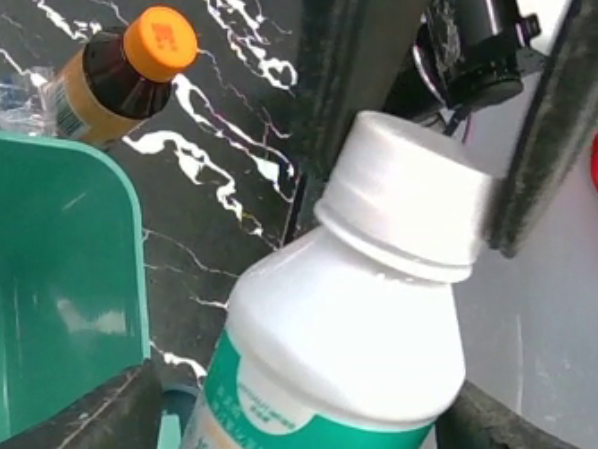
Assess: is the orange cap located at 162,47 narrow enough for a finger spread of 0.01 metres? No.
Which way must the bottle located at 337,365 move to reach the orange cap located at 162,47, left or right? Left.
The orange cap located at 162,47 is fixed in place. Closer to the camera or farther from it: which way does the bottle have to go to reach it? Farther.
